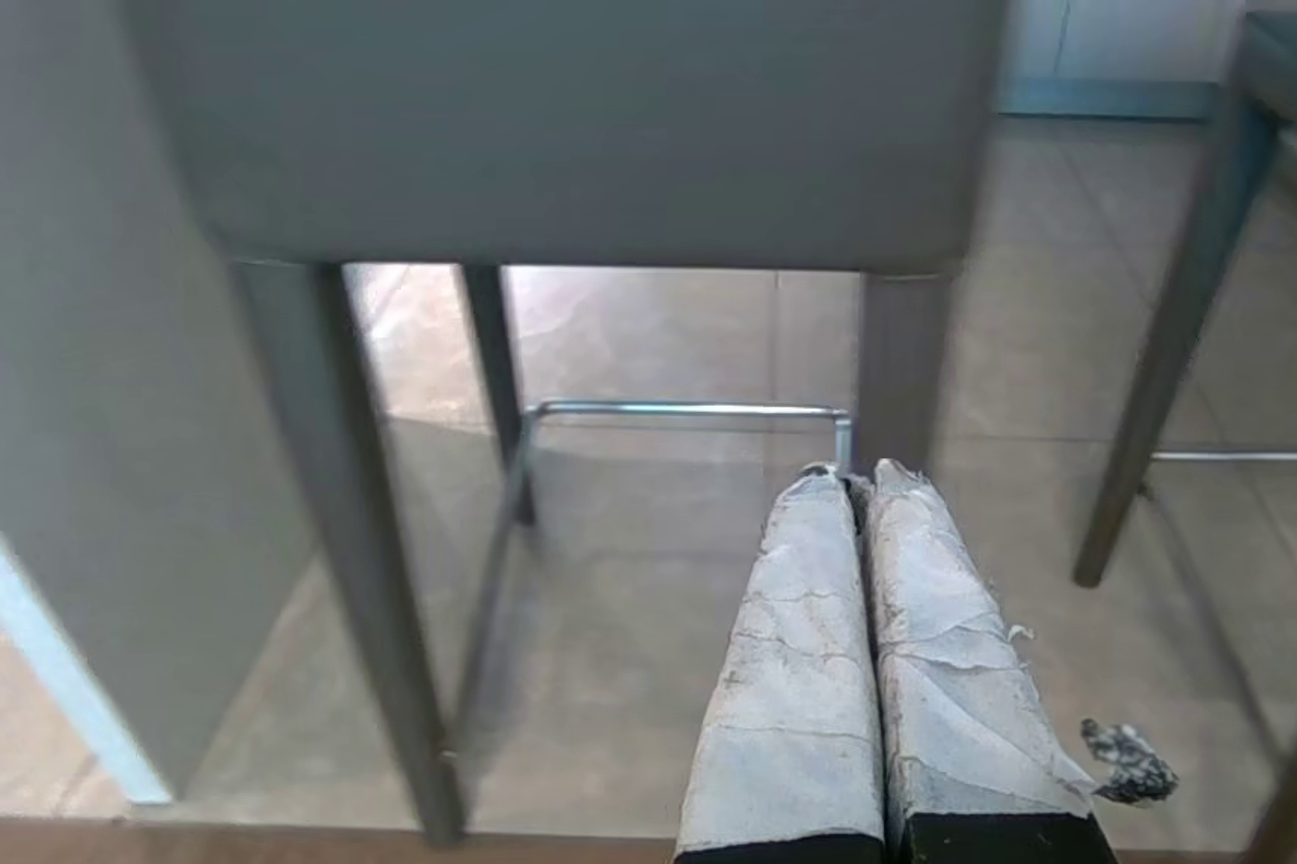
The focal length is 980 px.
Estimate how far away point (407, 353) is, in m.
1.394
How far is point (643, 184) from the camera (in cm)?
44.1
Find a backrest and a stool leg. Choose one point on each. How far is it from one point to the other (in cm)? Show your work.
Backrest: pixel (712, 133), depth: about 42.3 cm
Stool leg: pixel (1241, 140), depth: about 73.9 cm
Offset in the image plane: about 40.6 cm
Depth offset = 73.9 - 42.3 = 31.6 cm
Straight-line distance = sqrt(offset in the image plane^2 + depth offset^2) = sqrt(40.6^2 + 31.6^2) = 51.4 cm
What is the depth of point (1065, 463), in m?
1.231
